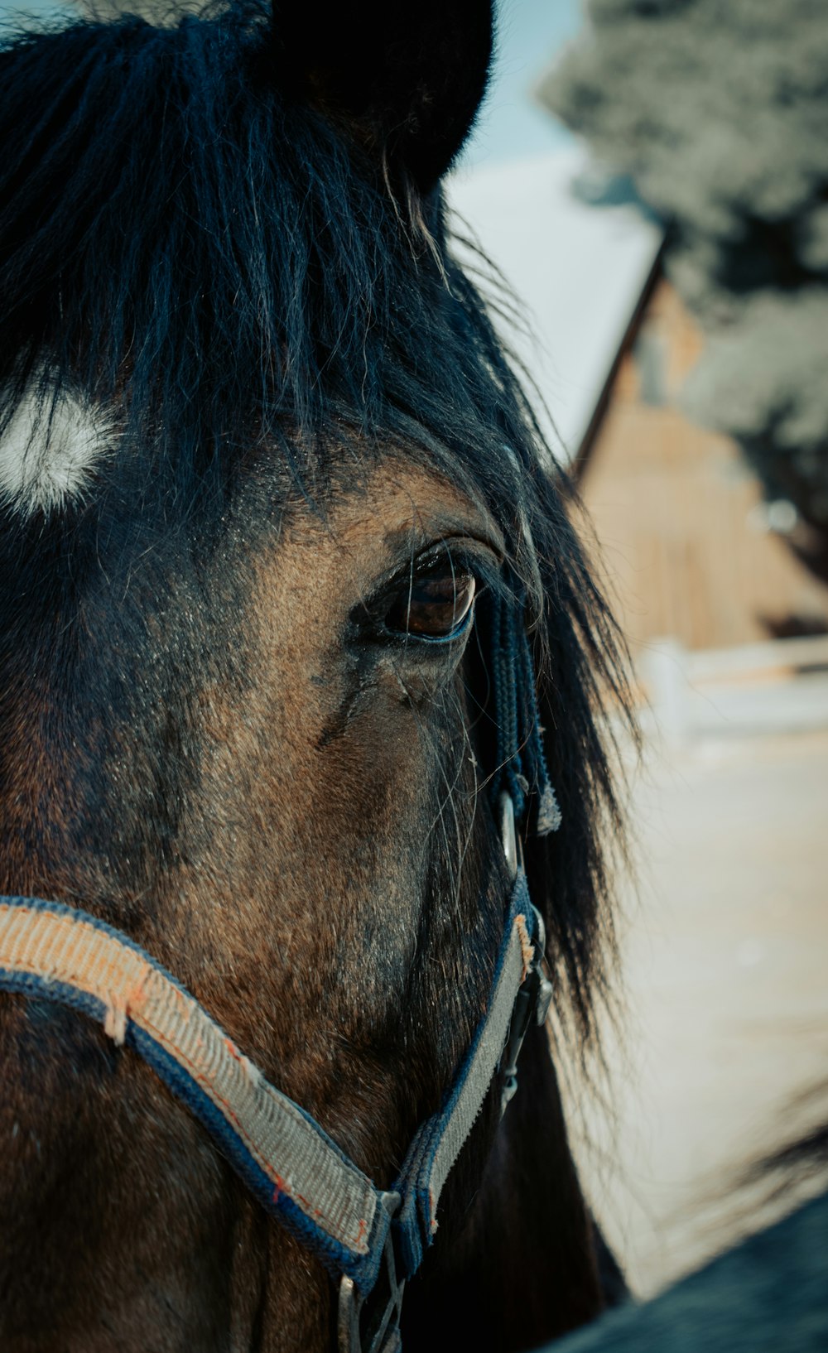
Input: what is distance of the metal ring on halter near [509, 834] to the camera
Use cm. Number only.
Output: 64.2
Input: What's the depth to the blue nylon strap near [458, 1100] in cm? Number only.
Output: 58.4
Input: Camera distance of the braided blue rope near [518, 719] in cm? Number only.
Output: 65.0
